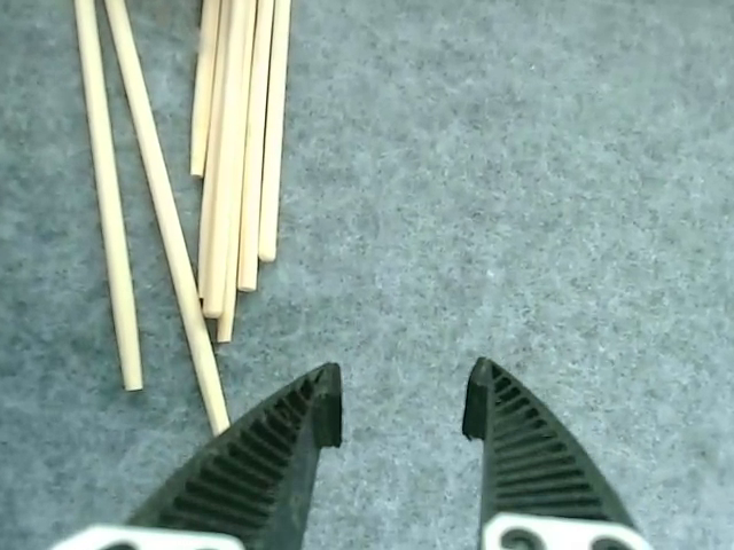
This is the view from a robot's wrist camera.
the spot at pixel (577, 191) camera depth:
8 in
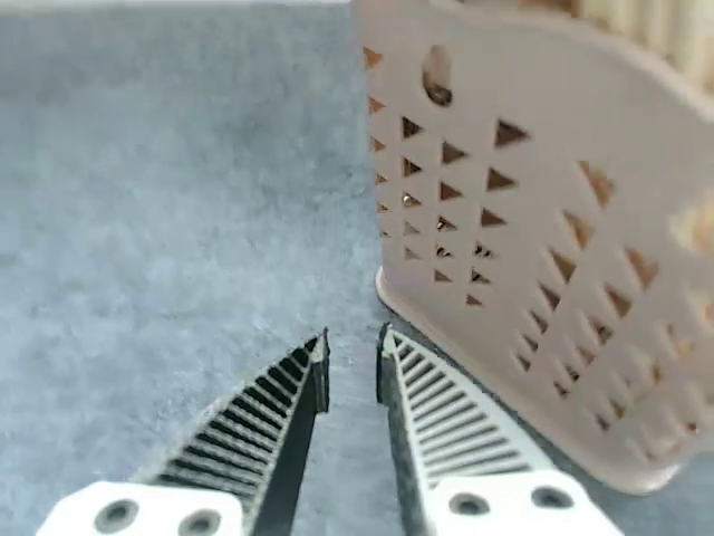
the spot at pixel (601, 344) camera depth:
6 in
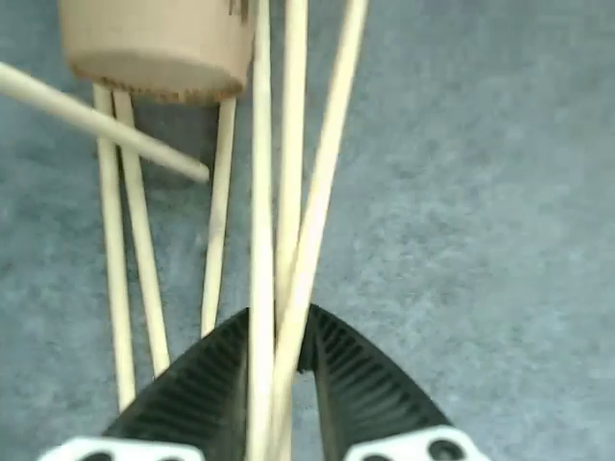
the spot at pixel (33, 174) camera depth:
6 in
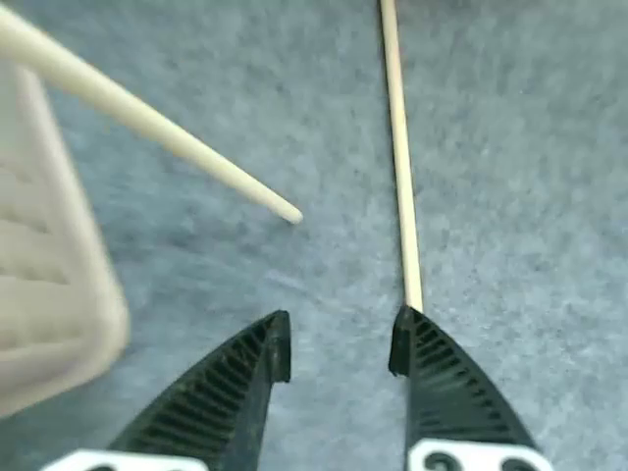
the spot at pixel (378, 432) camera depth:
6 in
